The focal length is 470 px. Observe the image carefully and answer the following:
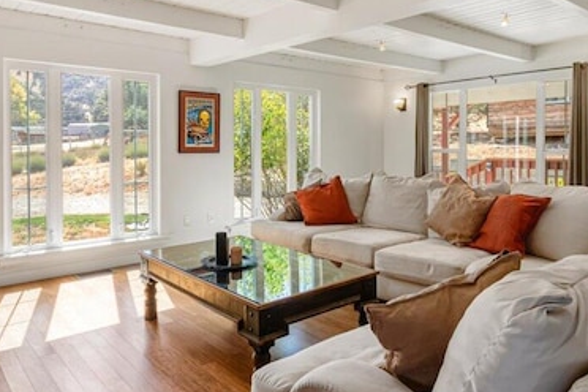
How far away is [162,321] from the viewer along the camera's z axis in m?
3.42

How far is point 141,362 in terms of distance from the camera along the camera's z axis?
2.80m

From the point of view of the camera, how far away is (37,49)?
13.8 feet

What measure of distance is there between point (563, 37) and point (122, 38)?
193 inches

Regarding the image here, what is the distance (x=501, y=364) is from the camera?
107cm

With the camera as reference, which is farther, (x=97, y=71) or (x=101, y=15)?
(x=97, y=71)

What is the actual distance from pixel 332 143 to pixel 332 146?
46 millimetres

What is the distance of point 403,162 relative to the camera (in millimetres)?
7354

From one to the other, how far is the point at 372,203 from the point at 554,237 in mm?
1682

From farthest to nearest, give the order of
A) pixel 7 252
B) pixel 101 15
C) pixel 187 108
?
1. pixel 187 108
2. pixel 7 252
3. pixel 101 15

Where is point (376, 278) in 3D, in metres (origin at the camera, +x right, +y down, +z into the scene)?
(0.55, 0.54, 3.21)

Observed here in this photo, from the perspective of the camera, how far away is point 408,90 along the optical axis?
7.21 meters

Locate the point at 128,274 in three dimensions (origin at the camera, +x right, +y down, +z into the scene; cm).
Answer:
(-161, 75, 464)

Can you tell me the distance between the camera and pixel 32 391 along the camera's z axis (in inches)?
98.0

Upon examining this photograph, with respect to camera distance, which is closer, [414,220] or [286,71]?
[414,220]

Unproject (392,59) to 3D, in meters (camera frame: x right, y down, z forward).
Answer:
(1.26, -1.76, 5.92)

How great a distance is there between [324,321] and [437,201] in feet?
4.24

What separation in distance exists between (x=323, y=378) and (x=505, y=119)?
5704 mm

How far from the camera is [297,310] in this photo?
2.60 metres

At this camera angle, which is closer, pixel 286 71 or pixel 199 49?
pixel 199 49

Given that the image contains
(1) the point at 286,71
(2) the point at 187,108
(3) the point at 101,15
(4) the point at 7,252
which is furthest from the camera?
(1) the point at 286,71

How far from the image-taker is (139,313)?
11.7 feet

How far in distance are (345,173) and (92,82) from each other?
3.82 m
